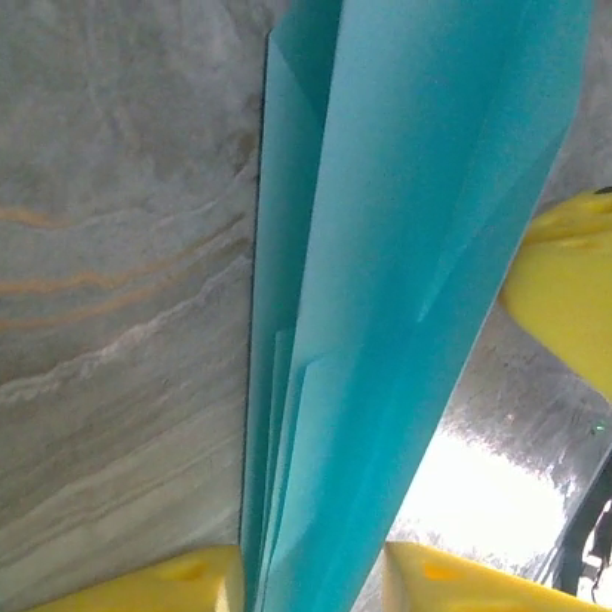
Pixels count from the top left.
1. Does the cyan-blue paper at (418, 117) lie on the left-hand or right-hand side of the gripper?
Right
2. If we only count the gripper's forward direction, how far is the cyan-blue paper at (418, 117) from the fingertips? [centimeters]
4.1 centimeters
